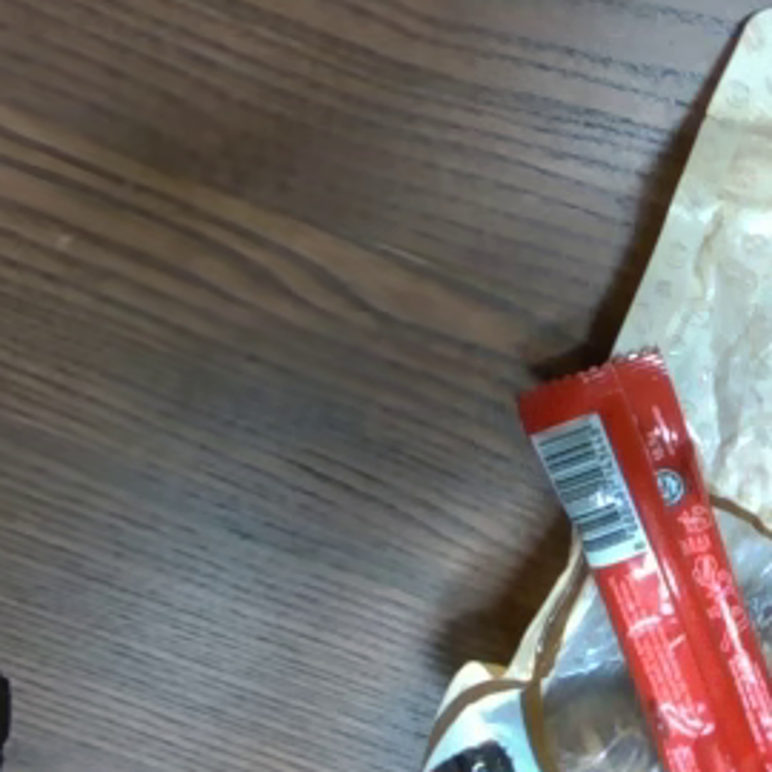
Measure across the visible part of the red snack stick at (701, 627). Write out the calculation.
Physical size ≈ 2.7 cm
Edge pixels: (626, 658), (743, 611)
Size in pixels = √((743 − 626)² + (658 − 611)²) = 126 px
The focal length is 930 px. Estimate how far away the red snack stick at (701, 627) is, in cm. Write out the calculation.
Distance = focal length × physical size / size in pixels = 930 × 2.7 / 126 = 19.9 cm
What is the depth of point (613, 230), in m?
0.21
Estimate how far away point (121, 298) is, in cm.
21.5
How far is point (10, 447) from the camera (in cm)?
22.6
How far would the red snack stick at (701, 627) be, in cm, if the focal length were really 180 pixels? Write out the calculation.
Distance = focal length × physical size / size in pixels = 180 × 2.7 / 126 = 3.9 cm
